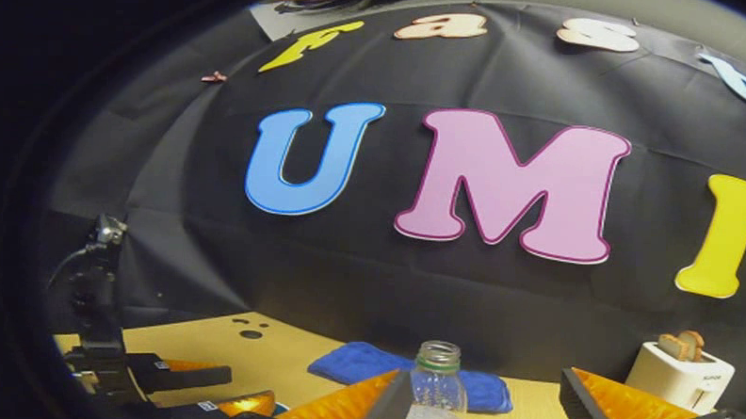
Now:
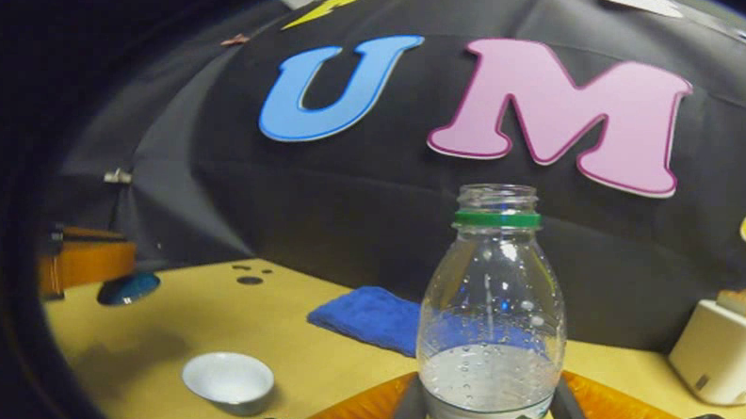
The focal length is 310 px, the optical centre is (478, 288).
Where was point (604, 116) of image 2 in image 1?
[544, 192]
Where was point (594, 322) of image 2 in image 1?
[549, 365]
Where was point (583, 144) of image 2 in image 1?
[525, 222]
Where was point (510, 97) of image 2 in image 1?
[461, 179]
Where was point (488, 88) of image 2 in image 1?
[443, 169]
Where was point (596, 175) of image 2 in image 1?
[537, 250]
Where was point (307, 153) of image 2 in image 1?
[292, 226]
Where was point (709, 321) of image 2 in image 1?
[649, 361]
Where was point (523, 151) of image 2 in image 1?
[474, 232]
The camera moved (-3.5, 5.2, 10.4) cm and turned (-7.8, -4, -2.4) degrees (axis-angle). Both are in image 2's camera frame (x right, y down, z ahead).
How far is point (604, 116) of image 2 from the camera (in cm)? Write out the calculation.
Match in image 1: (544, 192)
Lens distortion: too large to triangulate
Estimated depth: about 44.4 cm
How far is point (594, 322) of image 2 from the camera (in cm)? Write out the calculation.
Match in image 1: (549, 365)
Lens distortion: too large to triangulate
Estimated depth: about 58.3 cm
